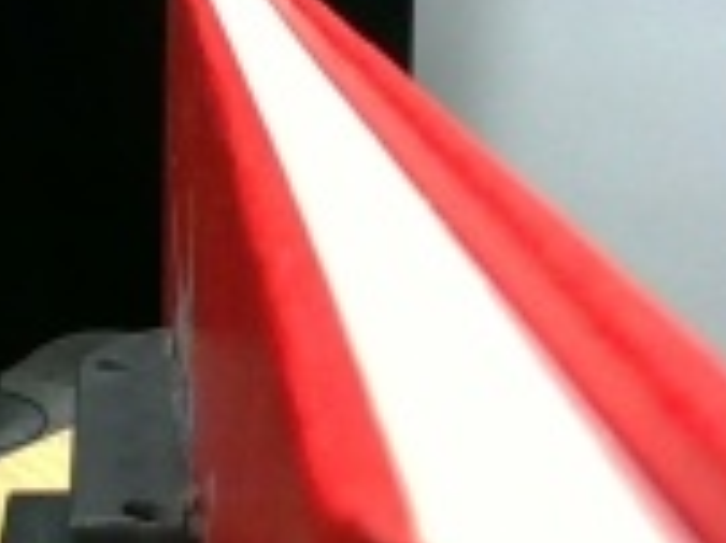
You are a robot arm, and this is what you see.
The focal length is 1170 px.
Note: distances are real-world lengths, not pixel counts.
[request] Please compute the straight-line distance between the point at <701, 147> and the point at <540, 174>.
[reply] 0.25 meters
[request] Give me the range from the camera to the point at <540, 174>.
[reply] 1.85 meters
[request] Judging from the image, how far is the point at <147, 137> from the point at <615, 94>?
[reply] 0.67 meters
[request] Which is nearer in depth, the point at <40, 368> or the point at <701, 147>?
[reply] the point at <701, 147>
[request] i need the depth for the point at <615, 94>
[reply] 1.74 meters
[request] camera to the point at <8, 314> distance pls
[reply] 1.78 meters
